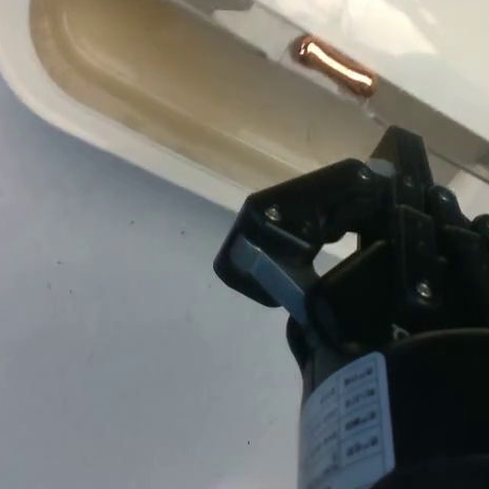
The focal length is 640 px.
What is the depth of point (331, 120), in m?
0.57
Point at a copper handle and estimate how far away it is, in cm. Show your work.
Pixel: (336, 65)
Edges: (294, 42), (375, 90)
Size in the image = √((375 - 294)² + (90 - 42)²) = 94 px
Physical size ≈ 4.5 cm
Distance = focal length × physical size / size in the image = 640 × 4.5 / 94 = 30.6 cm
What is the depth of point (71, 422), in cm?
63.3
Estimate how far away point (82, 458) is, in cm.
65.0
